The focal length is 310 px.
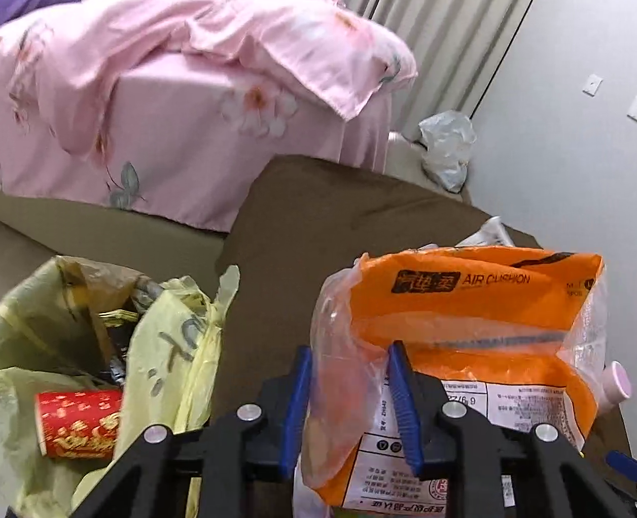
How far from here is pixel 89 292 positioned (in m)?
0.200

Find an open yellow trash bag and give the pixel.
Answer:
(174, 351)

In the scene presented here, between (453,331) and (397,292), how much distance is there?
3.4 cm

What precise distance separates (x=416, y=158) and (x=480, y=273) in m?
1.925

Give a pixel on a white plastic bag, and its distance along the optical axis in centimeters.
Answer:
(448, 148), 153.2 centimeters

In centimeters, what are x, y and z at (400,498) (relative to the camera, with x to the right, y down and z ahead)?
(2.9, 8.9, 8.8)

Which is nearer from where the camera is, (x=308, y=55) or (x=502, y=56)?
(x=308, y=55)

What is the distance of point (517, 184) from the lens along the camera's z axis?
1158mm

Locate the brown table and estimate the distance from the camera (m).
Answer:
(301, 219), 0.278 m

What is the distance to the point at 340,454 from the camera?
0.098 metres

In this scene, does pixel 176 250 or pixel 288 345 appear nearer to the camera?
pixel 288 345

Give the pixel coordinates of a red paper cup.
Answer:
(80, 424)

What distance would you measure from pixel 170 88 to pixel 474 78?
6.669ft

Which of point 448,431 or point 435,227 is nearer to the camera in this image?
point 448,431

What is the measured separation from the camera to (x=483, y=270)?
0.113 m

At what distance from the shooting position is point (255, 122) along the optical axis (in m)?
0.378

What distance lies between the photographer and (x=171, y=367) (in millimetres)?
166

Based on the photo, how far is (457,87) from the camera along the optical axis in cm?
171.6

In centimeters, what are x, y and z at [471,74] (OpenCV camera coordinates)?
(98.2, -126.1, 163.0)

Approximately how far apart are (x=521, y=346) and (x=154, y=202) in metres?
0.552

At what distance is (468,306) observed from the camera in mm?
119
